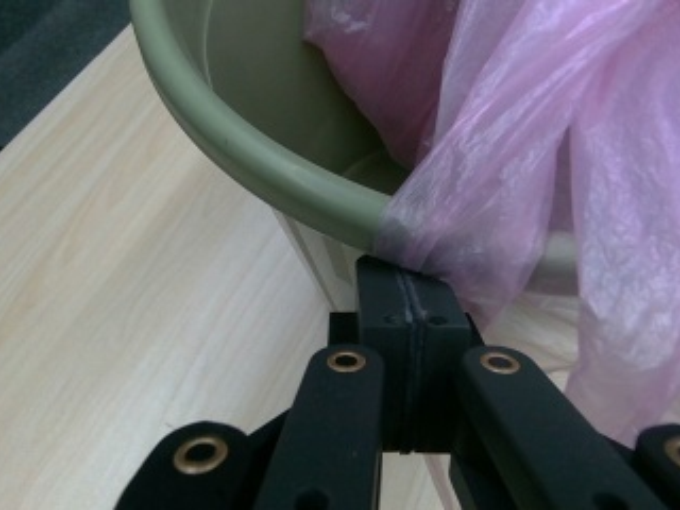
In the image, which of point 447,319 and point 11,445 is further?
point 11,445

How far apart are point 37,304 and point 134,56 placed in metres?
0.23

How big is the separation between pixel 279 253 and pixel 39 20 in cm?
171.1

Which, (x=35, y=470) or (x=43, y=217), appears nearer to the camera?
(x=35, y=470)

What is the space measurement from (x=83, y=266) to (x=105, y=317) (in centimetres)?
4.3

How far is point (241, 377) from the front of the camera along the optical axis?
271 mm

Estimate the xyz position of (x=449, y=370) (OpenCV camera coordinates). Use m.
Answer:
(0.019, 0.020, 0.079)

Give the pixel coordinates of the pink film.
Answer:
[583,160]

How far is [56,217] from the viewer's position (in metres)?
0.33

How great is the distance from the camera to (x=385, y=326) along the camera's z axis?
0.08m

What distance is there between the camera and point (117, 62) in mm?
401

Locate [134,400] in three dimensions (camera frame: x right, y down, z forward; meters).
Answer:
(-0.119, 0.085, 0.270)

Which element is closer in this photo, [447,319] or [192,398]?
[447,319]

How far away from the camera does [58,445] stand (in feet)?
0.86

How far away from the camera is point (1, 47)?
1472 millimetres

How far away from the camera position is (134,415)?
0.27m

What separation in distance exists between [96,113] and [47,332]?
182 mm

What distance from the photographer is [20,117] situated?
1330mm
